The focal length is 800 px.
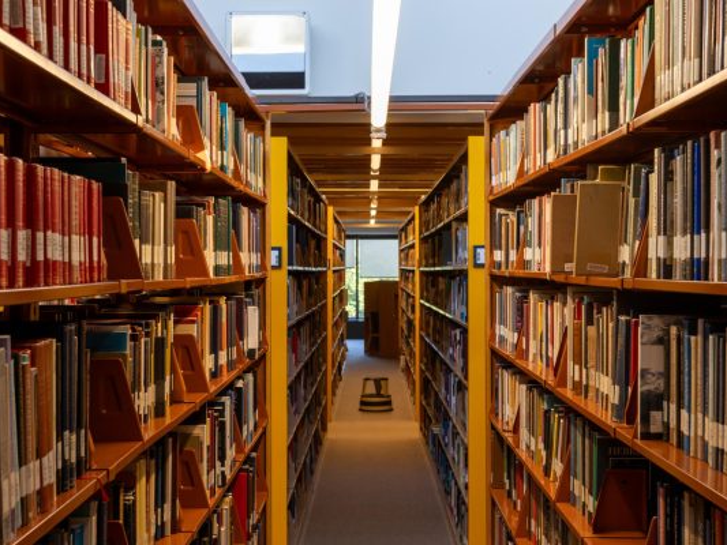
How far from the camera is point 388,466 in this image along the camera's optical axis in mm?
6959

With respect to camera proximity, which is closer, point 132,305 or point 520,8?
point 132,305

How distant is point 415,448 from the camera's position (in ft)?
24.9

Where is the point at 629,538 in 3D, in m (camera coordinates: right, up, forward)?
(0.73, -0.73, 2.18)

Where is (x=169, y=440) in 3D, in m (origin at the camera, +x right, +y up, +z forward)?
(-0.58, -0.50, 2.39)

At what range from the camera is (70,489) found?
1546 mm

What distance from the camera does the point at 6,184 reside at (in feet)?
4.40

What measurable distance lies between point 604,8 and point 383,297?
1243cm

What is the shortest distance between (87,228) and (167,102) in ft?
2.69

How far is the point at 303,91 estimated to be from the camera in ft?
18.5

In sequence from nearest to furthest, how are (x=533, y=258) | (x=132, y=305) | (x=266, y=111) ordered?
(x=132, y=305), (x=533, y=258), (x=266, y=111)

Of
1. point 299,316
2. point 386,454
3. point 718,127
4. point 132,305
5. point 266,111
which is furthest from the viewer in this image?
point 386,454

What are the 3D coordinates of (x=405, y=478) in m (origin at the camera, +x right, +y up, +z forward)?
(0.35, -1.70, 6.55)

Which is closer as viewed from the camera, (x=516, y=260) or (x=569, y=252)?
(x=569, y=252)

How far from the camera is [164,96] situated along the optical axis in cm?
235

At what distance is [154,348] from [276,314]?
2.17m

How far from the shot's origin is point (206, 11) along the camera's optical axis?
587cm

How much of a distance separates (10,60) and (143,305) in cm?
134

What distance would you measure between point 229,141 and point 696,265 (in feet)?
7.01

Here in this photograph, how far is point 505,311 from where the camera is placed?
12.8ft

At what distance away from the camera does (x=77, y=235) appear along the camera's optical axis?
160cm

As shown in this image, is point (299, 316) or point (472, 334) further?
point (299, 316)

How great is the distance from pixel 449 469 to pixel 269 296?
7.17ft
